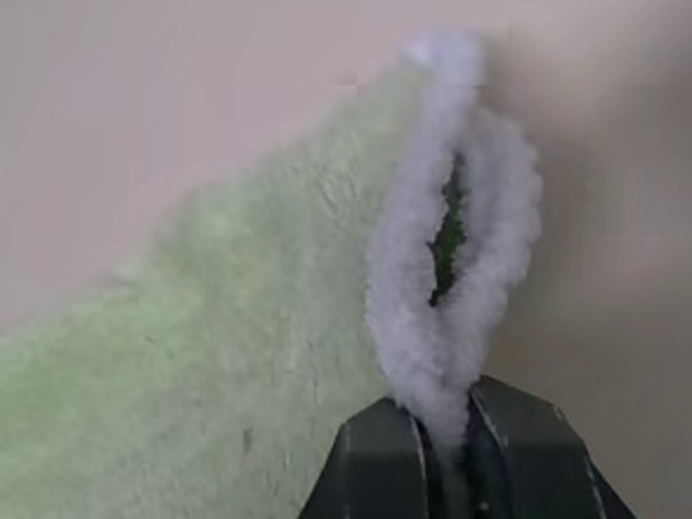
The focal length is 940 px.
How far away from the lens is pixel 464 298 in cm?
10.1

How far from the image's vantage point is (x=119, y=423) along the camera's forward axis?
174 millimetres

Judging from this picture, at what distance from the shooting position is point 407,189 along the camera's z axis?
4.31 inches

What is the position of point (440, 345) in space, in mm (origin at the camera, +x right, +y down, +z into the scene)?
(9, 8, 91)

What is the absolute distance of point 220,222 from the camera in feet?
0.555

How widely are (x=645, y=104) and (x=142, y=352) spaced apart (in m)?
0.099

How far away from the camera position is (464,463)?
3.24 inches

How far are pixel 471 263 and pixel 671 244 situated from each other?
30mm

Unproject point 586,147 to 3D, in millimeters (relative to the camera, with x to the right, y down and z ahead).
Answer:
(34, -15, 133)

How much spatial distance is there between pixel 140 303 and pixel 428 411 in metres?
0.107

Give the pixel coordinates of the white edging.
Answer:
(447, 255)

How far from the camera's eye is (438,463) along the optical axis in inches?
3.25

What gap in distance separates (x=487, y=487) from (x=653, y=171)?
0.065 metres

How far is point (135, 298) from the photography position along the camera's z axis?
18.3cm

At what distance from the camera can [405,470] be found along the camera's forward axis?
0.073 m
